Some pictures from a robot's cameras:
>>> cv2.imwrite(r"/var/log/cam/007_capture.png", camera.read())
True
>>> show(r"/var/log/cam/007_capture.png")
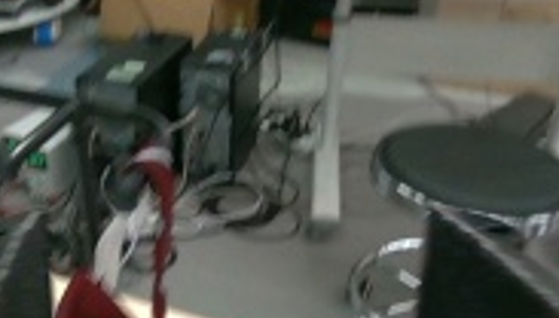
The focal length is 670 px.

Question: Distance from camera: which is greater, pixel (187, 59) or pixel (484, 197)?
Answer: Pixel (187, 59).

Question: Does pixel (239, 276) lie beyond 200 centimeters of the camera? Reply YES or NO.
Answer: NO.

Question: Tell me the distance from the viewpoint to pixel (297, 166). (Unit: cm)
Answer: 197 centimeters.

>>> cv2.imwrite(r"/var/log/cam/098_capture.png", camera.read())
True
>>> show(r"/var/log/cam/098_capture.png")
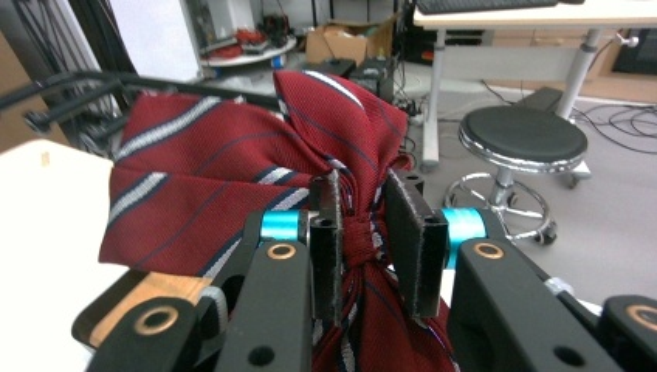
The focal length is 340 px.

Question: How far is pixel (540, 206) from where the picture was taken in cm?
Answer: 116 centimeters.

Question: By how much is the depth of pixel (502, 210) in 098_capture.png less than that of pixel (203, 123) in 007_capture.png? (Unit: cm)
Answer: 66 centimeters.

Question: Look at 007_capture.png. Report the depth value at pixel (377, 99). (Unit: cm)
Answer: 245 centimeters.

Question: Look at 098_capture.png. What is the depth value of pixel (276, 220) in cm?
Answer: 8 centimeters.

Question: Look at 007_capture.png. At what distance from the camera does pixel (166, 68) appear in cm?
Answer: 171 centimeters.

